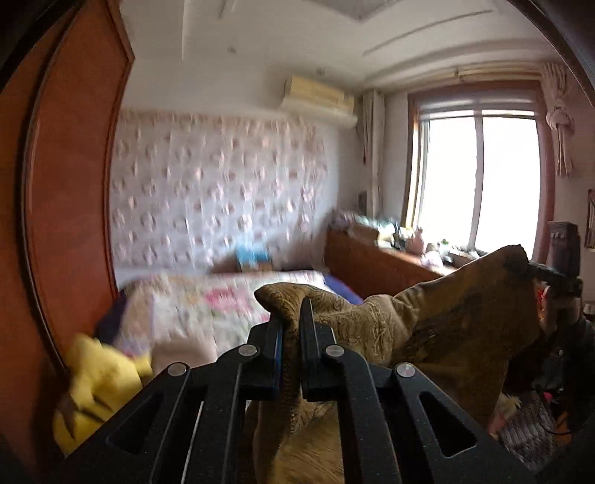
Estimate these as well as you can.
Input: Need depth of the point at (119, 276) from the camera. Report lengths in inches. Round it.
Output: 68
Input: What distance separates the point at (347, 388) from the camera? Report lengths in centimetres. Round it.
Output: 6
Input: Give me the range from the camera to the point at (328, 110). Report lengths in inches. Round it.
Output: 79
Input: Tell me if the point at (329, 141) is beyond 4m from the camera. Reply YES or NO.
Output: NO
